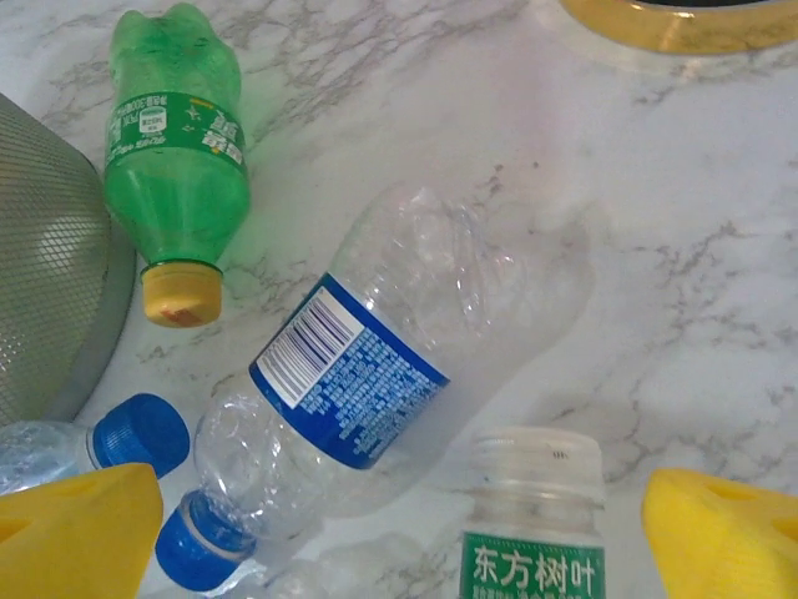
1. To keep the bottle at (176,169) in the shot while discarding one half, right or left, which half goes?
right
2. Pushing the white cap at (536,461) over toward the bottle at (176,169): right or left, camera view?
left
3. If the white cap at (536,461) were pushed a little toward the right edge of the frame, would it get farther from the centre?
yes
